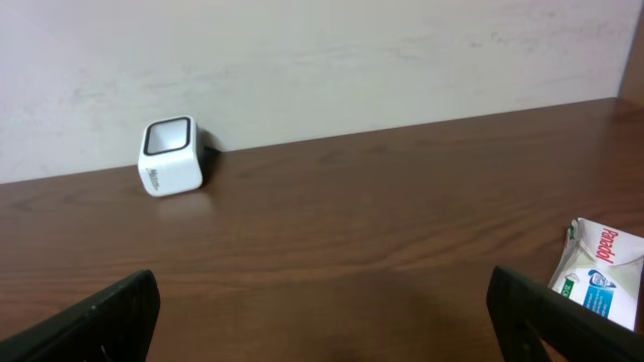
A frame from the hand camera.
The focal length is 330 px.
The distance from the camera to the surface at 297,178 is 50.6 centimeters.
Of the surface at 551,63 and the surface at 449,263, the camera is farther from the surface at 551,63.
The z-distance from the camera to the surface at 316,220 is 40.6 centimeters.
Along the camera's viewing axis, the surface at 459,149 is 51.2 centimeters out.
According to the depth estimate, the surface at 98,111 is 58.3 centimeters from the camera.
